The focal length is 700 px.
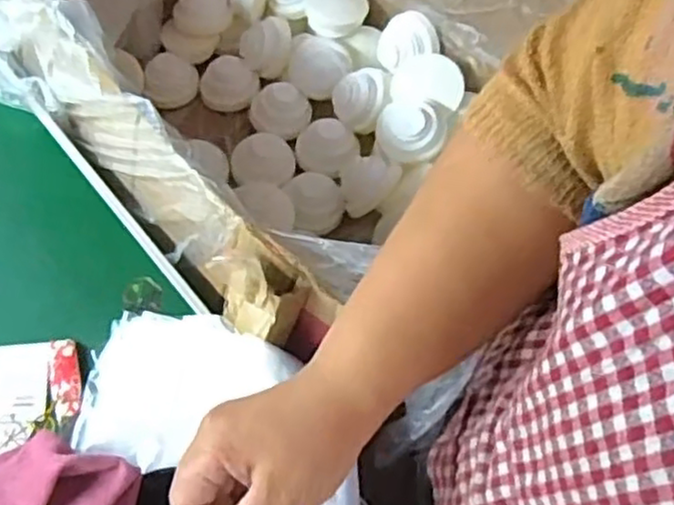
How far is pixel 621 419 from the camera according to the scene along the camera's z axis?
0.252 m

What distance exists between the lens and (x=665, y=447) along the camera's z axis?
237 mm

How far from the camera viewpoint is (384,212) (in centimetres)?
91.2

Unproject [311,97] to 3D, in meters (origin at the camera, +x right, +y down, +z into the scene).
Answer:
(-0.039, -0.224, 1.026)

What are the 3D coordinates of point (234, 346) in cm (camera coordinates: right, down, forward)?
(-8.7, 7.9, 58.3)

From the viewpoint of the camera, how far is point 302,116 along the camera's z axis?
1002 millimetres

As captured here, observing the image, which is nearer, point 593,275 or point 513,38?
point 593,275

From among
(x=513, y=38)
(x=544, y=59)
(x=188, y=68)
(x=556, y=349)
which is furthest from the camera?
(x=188, y=68)

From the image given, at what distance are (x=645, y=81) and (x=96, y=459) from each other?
0.414 m

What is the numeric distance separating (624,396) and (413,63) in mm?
751

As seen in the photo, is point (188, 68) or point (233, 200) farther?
point (188, 68)

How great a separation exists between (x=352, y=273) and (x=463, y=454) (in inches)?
8.66

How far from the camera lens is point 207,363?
1.899 ft

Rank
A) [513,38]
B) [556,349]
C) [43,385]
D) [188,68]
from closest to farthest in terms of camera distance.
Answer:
1. [556,349]
2. [43,385]
3. [513,38]
4. [188,68]

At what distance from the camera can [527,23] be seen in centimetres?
84.8

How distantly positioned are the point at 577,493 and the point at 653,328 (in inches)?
2.82

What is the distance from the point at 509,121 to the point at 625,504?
189 millimetres

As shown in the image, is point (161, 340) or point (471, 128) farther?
point (161, 340)

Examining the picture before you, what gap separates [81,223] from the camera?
64.9 centimetres

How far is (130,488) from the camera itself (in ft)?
1.630

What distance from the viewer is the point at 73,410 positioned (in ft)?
1.816

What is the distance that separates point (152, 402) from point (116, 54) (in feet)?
1.947

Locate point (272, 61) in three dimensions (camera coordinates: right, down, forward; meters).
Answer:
(-0.097, -0.281, 1.032)
